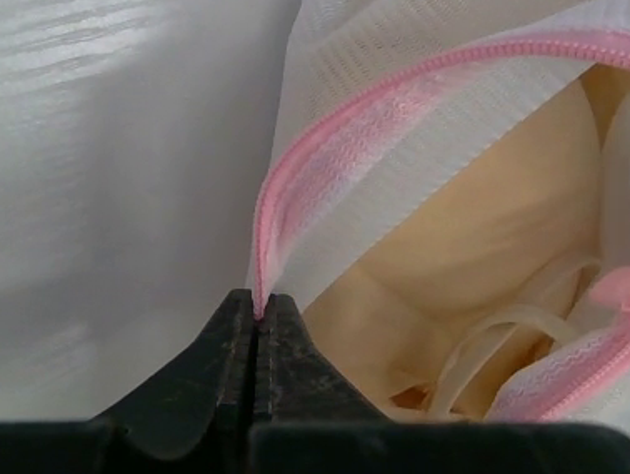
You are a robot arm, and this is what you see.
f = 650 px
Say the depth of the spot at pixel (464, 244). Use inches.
8.3 inches
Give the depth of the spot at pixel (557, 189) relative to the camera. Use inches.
8.4 inches
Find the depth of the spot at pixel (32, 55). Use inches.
5.5 inches
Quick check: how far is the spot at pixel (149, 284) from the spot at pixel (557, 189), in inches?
5.2 inches
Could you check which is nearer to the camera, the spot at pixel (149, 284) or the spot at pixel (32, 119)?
The spot at pixel (32, 119)
